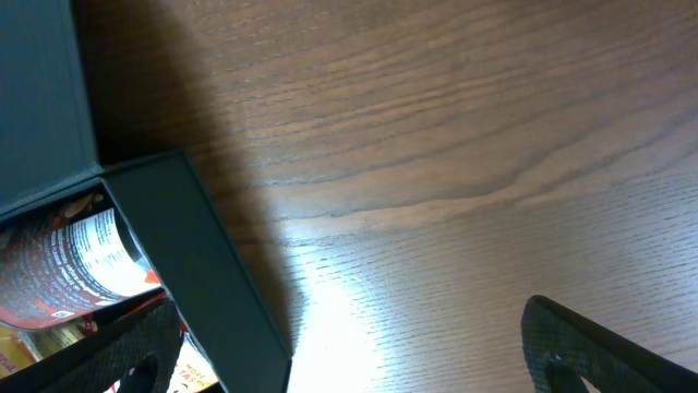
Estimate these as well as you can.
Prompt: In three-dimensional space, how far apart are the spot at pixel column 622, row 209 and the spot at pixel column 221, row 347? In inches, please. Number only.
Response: 10.9

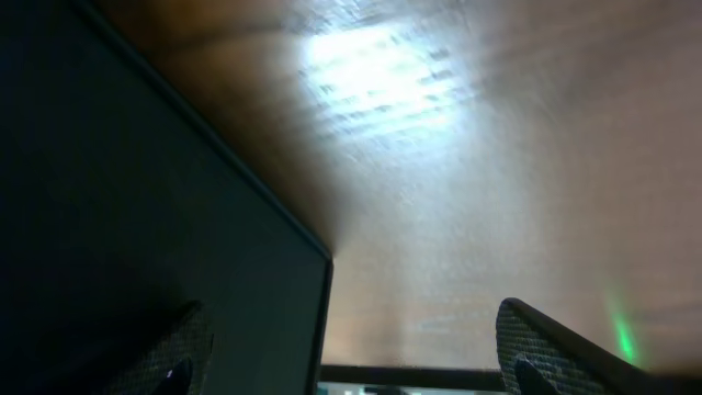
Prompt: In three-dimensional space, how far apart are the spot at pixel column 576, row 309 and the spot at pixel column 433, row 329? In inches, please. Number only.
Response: 3.9

